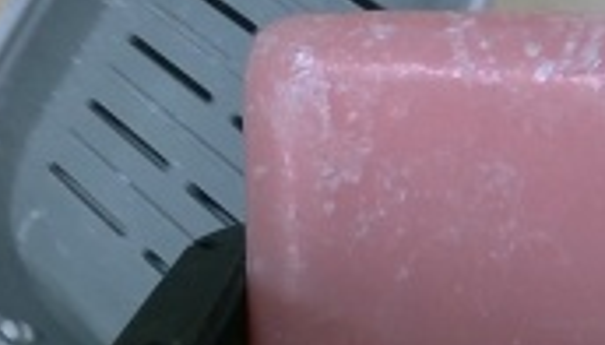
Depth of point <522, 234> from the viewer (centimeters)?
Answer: 7.3
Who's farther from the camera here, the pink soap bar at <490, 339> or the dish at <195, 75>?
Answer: dish
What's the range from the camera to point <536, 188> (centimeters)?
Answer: 7.2
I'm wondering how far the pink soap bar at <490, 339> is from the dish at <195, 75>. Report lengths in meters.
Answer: 0.104
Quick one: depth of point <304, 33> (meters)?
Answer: 0.078
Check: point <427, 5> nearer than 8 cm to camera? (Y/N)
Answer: N
